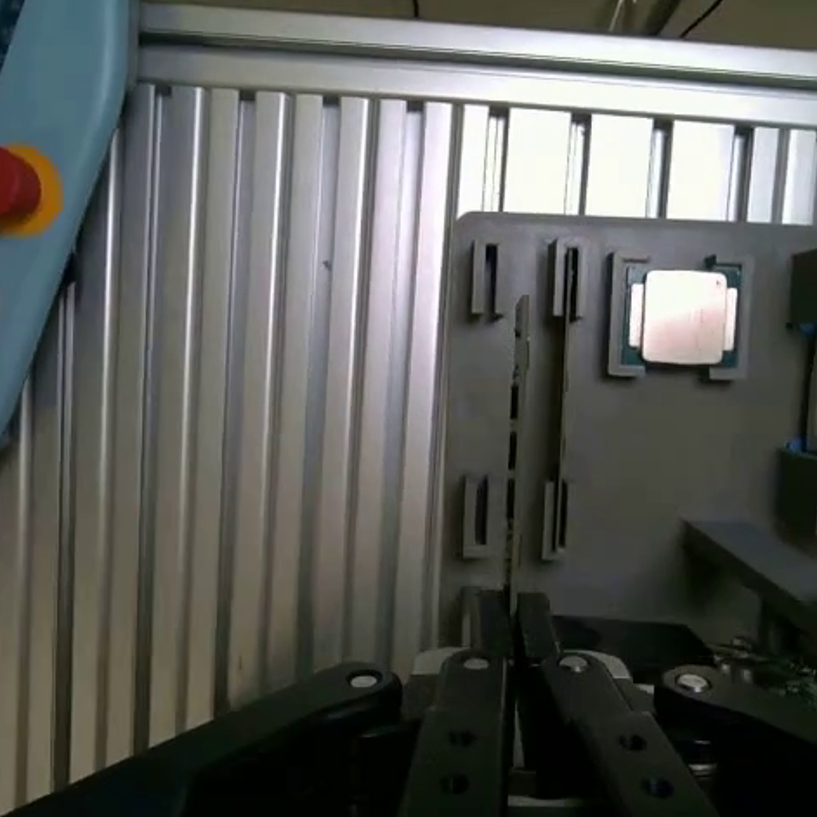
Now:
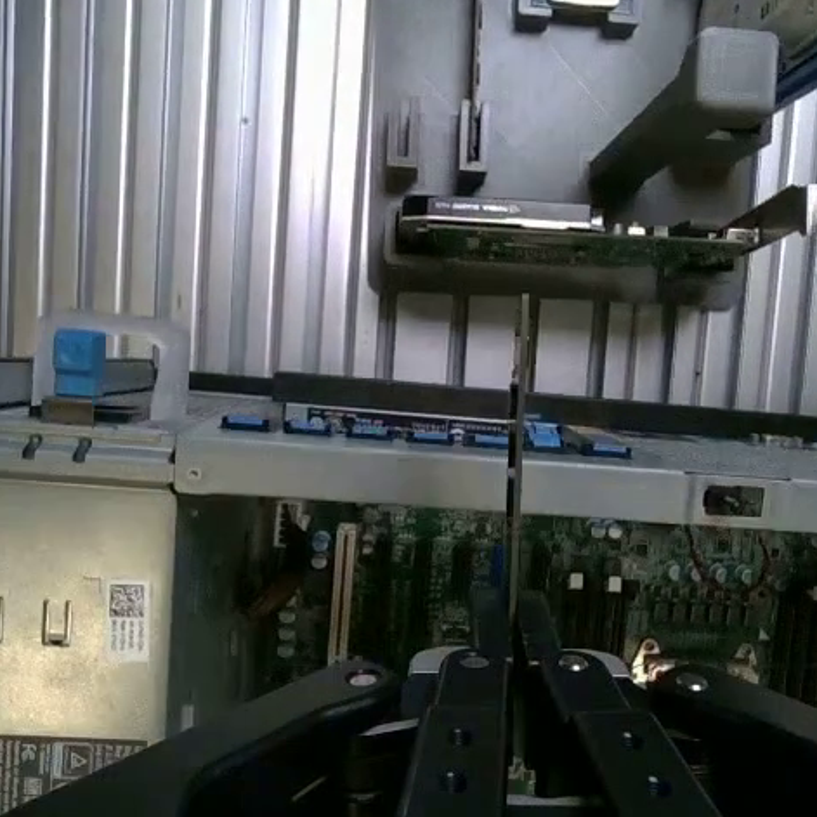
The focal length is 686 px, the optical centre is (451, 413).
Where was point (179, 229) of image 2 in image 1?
[239, 598]
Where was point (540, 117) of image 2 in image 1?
[630, 474]
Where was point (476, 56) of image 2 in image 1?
[558, 414]
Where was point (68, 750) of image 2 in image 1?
out of view
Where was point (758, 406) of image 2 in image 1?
out of view
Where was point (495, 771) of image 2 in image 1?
on the gripper
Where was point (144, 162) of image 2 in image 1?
[202, 529]
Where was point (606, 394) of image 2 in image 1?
hidden
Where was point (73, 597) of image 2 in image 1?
out of view
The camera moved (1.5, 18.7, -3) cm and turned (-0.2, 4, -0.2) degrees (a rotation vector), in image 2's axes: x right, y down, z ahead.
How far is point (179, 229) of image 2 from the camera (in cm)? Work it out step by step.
Match in image 1: (239, 598)
Lens distortion: small
Without the rotation = (239, 598) rotated by (0.2, -4, 0.2) degrees = (185, 599)
Disparity in y = 599 - 229 = 370 px
Pixels from centre = 599 - 413 = 186 px
Depth = (focal length * move down - pixels from centre * move ahead) / disparity = (686 * 18.7 - 186 * (-3)) / 370 = (12828.2 - (-558)) / 370 = 13386.2 / 370 = 36.2 cm
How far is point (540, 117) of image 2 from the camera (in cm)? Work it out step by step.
Match in image 1: (630, 474)
Lens distortion: small
Without the rotation = (630, 474) rotated by (0.2, -4, 0.2) degrees = (579, 471)
Disparity in y = 471 - 117 = 354 px
Pixels from centre = 471 - 413 = 58 px
Depth = (focal length * move down - pixels from centre * move ahead) / disparity = (686 * 18.7 - 58 * (-3)) / 354 = (12828.2 - (-174)) / 354 = 13002.2 / 354 = 36.7 cm
